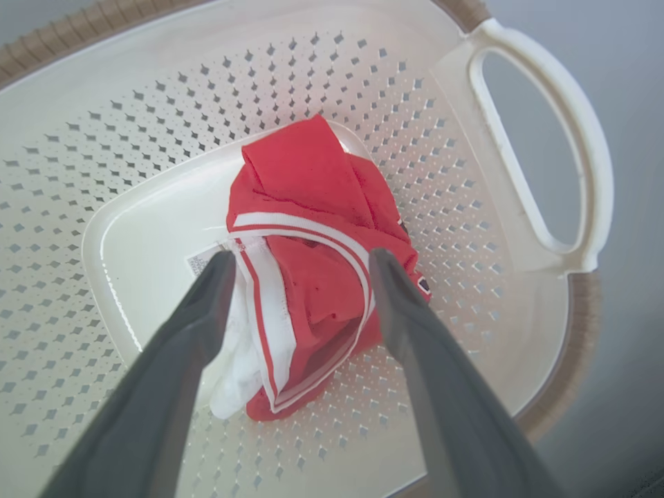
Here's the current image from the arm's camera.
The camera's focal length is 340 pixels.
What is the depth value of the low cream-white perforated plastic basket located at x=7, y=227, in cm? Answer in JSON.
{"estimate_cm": 17.9}
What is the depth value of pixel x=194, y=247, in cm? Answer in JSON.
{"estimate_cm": 28.5}
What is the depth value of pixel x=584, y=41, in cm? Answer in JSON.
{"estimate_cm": 31.9}
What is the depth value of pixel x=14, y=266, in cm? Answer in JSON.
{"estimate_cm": 18.2}
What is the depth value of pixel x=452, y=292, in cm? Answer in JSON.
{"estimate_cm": 26.2}
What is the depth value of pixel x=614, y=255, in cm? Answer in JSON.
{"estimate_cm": 33.5}
